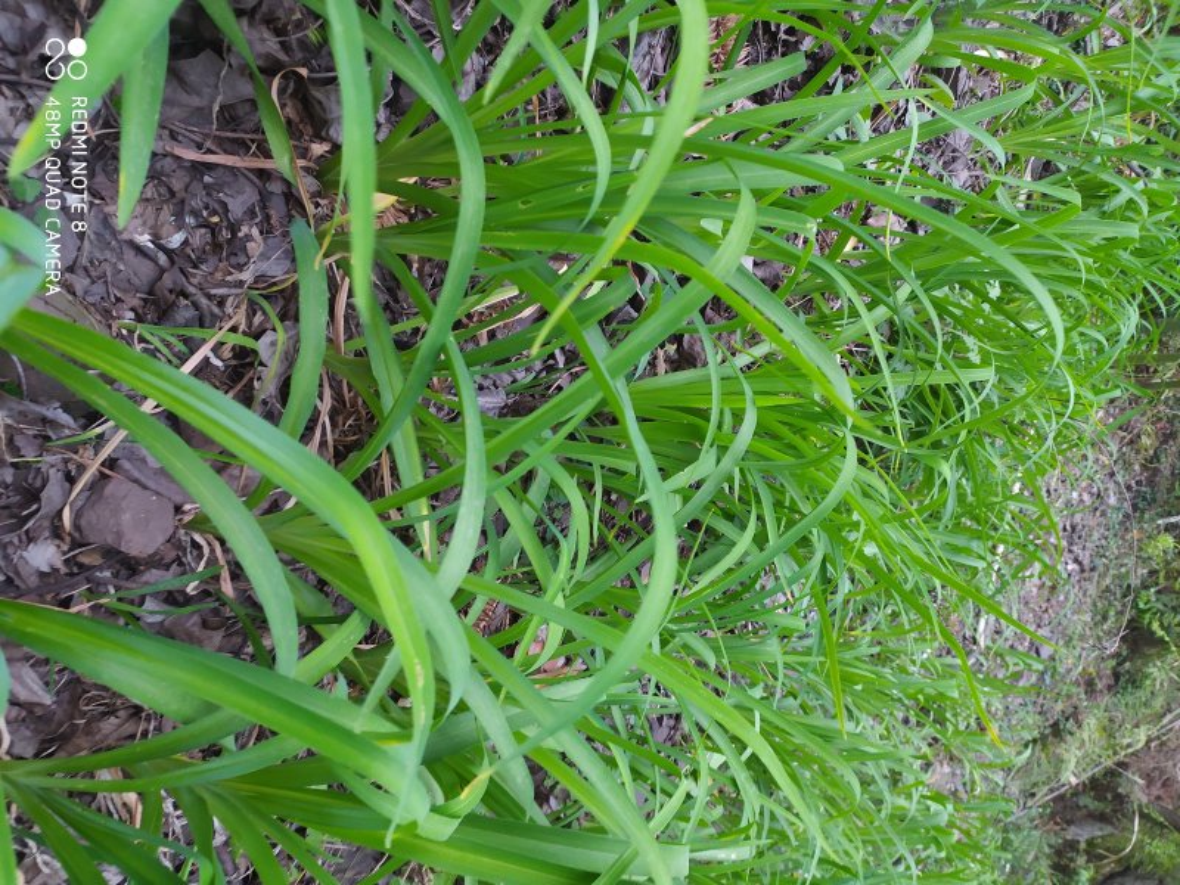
[INFO] the small rock near (126, 518) grip opening: 6 centimeters.
